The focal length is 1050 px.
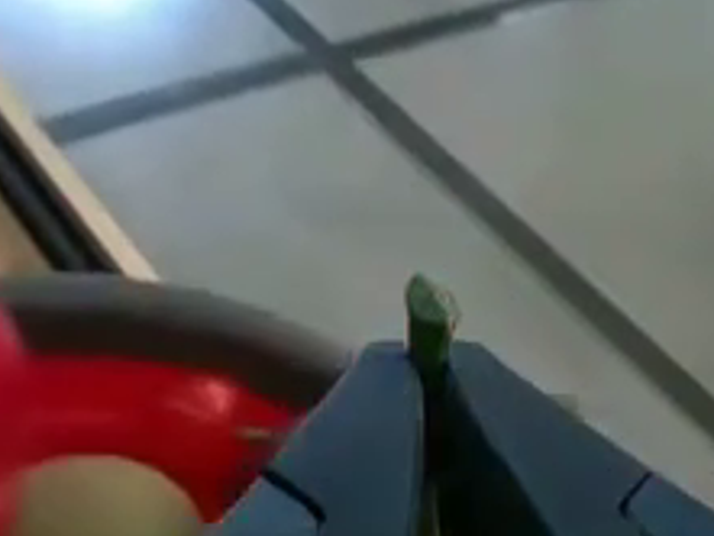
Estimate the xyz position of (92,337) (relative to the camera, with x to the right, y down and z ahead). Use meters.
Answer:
(-0.055, 0.014, 0.218)

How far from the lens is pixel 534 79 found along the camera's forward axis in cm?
232.6

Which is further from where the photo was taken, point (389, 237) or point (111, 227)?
point (389, 237)

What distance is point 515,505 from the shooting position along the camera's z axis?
0.07 meters

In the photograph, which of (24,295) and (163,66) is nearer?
(24,295)

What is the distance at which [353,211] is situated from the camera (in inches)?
74.60

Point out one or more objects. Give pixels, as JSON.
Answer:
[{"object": "thin green stem", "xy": [428, 318]}]

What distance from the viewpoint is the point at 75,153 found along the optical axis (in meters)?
1.84

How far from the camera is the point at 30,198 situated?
0.52 metres

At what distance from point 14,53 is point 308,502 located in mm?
2078

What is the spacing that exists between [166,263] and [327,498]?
5.468 feet

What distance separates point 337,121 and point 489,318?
1.748ft

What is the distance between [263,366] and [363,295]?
1.54 m

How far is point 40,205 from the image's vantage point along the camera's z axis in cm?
51.4

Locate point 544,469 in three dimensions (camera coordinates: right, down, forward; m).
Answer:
(0.013, 0.015, 0.077)

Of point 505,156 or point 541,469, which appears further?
point 505,156

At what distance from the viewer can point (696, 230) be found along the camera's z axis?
2.07m

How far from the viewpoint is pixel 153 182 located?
6.014 feet
